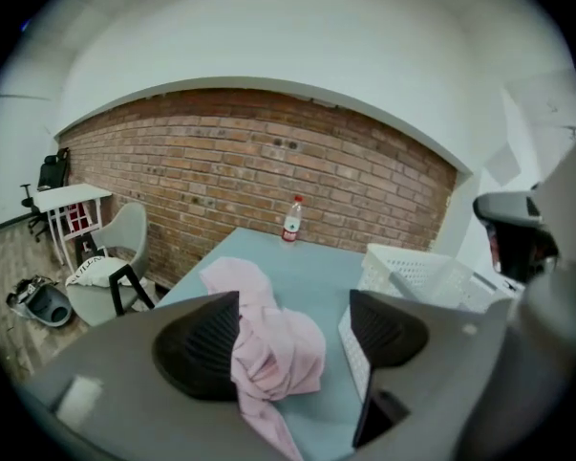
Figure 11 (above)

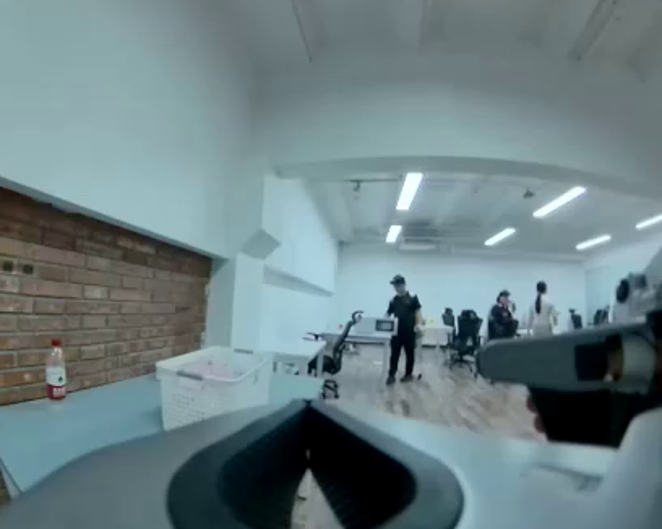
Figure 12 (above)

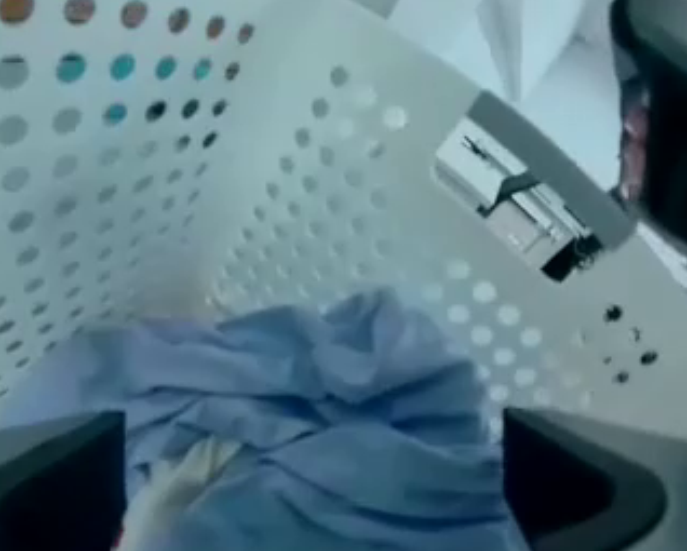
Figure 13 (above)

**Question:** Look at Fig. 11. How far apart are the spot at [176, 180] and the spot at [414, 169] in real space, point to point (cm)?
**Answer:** about 132 centimetres

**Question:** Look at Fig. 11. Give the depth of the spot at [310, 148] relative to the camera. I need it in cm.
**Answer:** about 60 centimetres

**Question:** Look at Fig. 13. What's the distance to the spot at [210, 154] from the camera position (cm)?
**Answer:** about 13 centimetres

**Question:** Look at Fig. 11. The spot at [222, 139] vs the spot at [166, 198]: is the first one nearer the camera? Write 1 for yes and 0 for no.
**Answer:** 1

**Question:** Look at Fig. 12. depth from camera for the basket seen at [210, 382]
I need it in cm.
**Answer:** about 50 centimetres

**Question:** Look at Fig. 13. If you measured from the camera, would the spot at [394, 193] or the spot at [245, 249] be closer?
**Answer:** the spot at [394, 193]

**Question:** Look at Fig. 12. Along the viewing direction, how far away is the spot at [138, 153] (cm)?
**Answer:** about 78 centimetres

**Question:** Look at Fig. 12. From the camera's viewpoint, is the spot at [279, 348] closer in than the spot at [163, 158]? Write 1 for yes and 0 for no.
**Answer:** 0

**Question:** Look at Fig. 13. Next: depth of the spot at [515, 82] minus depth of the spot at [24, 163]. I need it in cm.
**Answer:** about 250 centimetres

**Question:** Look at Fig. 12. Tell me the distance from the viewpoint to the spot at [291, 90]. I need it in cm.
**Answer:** about 179 centimetres

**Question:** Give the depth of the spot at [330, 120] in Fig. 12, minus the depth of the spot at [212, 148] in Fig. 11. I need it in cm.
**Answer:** 107 centimetres

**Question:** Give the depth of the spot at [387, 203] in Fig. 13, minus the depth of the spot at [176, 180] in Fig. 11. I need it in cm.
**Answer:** -53 centimetres

